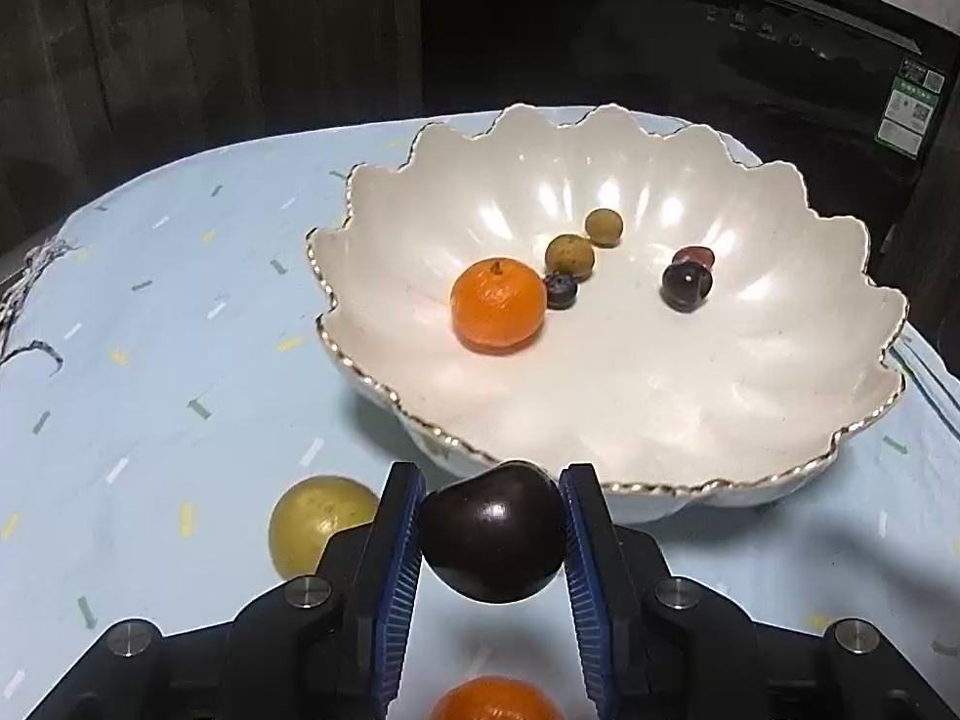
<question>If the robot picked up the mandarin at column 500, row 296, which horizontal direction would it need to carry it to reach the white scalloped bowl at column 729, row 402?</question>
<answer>right</answer>
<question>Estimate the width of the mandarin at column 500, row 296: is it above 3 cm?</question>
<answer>yes</answer>
